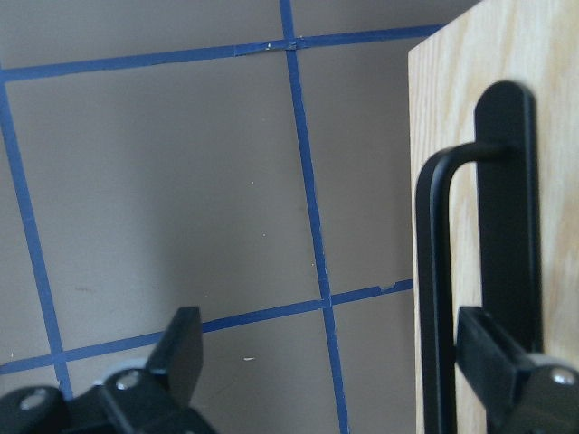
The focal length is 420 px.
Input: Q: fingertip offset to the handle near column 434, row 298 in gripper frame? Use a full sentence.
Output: Getting the fingertips onto the handle near column 434, row 298 requires moving 35 millimeters right, 14 millimeters up and 13 millimeters back.
